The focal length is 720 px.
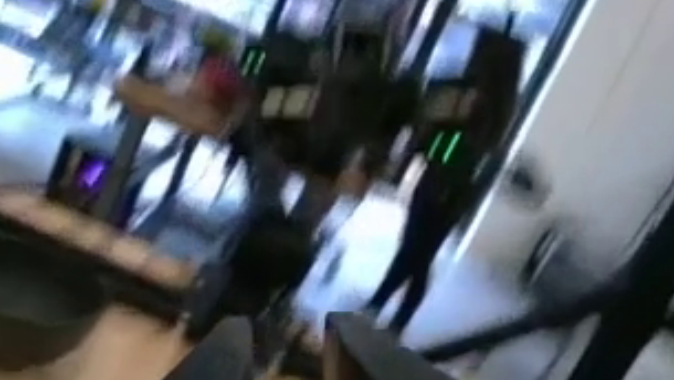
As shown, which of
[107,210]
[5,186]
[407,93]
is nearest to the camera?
[407,93]

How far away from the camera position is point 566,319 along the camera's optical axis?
764 mm

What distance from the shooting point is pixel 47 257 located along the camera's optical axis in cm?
63.3

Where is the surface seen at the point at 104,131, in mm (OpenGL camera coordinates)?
(-956, 242, -2848)

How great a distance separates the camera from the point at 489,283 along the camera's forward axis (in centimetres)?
448.5

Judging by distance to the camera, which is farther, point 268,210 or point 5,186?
point 5,186

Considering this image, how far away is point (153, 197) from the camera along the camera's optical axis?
3.032m

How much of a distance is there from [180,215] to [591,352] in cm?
246.9

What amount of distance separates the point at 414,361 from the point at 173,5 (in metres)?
4.627

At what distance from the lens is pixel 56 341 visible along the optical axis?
537 millimetres

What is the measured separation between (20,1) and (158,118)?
3.042 metres

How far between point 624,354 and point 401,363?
743mm

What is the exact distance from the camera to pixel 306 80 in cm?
57.7

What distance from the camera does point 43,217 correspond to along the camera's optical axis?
2.850 feet

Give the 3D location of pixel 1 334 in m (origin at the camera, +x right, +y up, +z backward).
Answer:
(-0.255, -0.110, -0.508)

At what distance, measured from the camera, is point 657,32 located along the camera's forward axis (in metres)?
4.147

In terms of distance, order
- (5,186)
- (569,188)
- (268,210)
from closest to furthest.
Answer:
(268,210)
(5,186)
(569,188)

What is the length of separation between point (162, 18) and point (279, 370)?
404.7cm

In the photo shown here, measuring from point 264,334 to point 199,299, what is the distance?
3.35 inches

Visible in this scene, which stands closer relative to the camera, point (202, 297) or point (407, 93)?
point (407, 93)

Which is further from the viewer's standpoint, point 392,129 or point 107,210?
point 107,210

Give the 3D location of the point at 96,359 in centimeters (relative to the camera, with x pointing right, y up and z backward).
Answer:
(-22.3, -15.7, -63.1)

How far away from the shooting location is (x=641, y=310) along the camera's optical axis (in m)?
0.753
